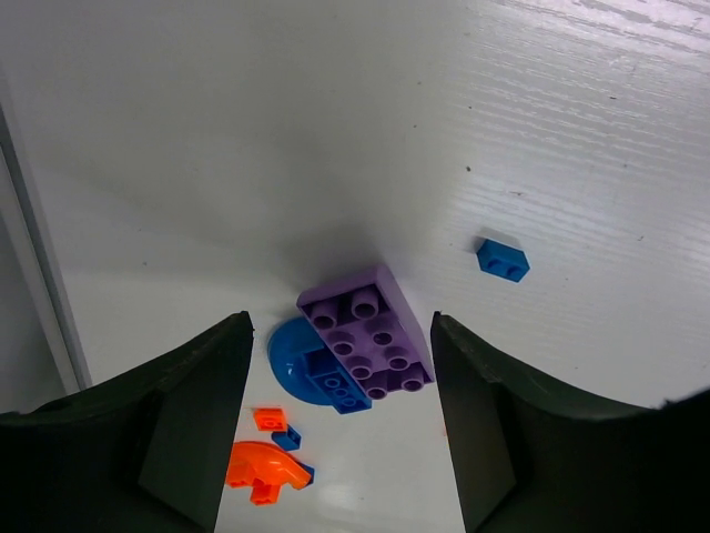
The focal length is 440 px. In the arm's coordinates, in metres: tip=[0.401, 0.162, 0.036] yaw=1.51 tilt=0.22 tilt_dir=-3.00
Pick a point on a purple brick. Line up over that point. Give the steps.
Purple brick: pixel (372, 339)
Where the gripper would land: (341, 304)
Error right in the image ≈ 0.011 m
Error up in the image ≈ -0.012 m
Image right, in the arm's axes = (cos(yaw), sin(yaw)) = (cos(1.51), sin(1.51)) = (0.061, 0.998)
Image up, in the arm's axes = (-sin(yaw), cos(yaw)) = (-0.998, 0.061)
Move = error right × image right + error up × image up = 0.011 × (0.061, 0.998) + (-0.012) × (-0.998, 0.061) = (0.013, 0.010) m
New position = tip + move = (0.401, 0.162) + (0.013, 0.010) = (0.414, 0.172) m
Distance to move = √(0.013² + 0.010²) = 0.016 m
Lined up before the move (within 0.02 m)? 0.016 < 0.02, so yes
